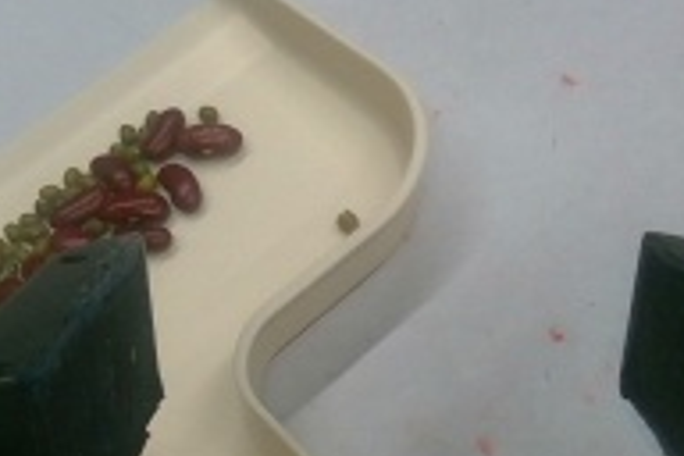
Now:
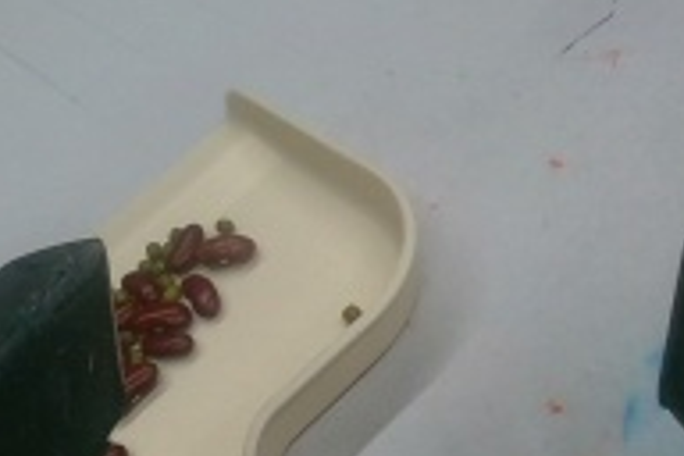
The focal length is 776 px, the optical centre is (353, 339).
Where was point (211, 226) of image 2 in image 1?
[194, 112]
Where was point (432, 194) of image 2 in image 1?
[437, 100]
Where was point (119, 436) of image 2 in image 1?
hidden
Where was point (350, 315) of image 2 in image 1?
[346, 223]
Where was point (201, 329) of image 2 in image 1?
[180, 223]
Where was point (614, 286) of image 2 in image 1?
[623, 215]
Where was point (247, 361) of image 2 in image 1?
[231, 262]
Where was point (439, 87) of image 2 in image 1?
out of view
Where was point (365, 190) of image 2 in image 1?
[368, 88]
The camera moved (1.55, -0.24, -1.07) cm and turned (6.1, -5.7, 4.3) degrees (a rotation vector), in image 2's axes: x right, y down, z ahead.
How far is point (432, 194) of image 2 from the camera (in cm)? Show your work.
In image 1: (437, 100)
Lens distortion: small
Without the rotation = (437, 100) rotated by (-6.1, 5.7, -4.3) degrees = (498, 177)
Shift in x = 498 - 432 = 66 px
Pixels from centre = 498 - 353 = 145 px
Depth = (focal length * move right - pixels from centre * move ahead) / shift = (776 * 1.55 - 145 * (-1.07)) / 66 = (1202.8 - (-155.15)) / 66 = 1357.95 / 66 = 20.6 cm
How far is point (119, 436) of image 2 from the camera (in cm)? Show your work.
In image 1: hidden, so can't triangulate
Depth by eye: about 19.2 cm
